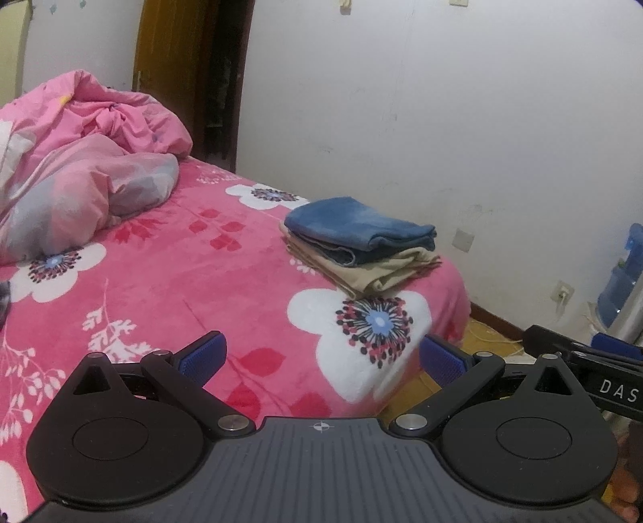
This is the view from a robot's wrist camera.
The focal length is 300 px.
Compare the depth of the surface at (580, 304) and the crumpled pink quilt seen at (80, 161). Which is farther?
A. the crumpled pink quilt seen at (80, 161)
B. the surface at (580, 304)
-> B.
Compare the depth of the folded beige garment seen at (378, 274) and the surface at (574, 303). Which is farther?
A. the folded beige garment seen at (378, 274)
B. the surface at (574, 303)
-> B.
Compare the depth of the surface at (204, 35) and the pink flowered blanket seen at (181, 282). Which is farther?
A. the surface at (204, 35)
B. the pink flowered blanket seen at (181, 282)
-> A.
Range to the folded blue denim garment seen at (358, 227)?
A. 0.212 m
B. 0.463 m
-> B.
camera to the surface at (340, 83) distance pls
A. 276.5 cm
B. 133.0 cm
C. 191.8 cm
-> B.
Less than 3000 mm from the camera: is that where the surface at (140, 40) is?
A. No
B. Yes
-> B.
